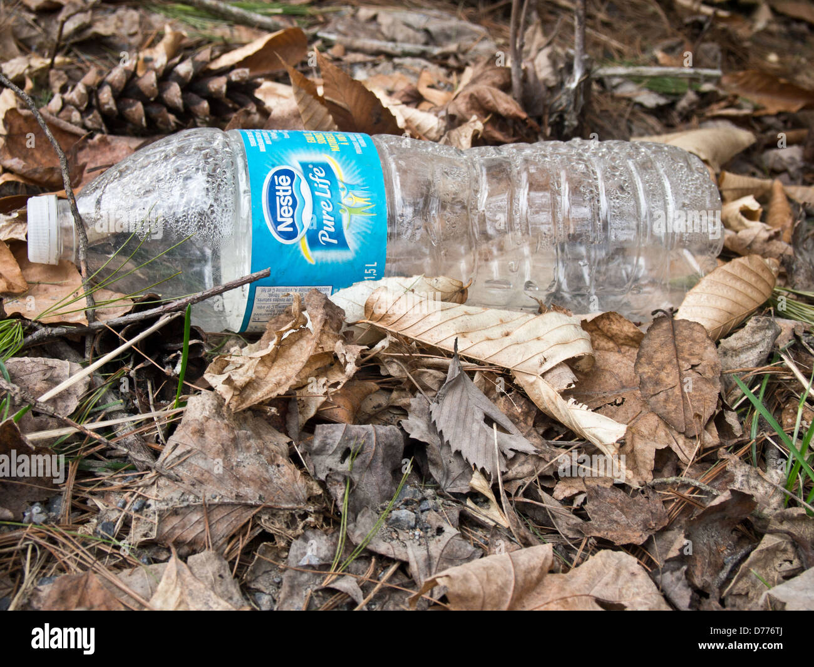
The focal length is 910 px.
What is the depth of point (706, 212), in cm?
46.6
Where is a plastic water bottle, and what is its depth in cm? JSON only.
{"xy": [394, 221], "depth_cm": 43.6}
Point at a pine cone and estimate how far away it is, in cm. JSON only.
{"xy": [153, 96], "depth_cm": 47.0}
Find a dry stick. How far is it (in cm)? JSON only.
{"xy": [143, 315], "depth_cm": 35.8}
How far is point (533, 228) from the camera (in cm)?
45.6
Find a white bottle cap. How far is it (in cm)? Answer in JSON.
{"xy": [43, 230], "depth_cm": 37.9}
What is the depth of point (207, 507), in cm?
31.3
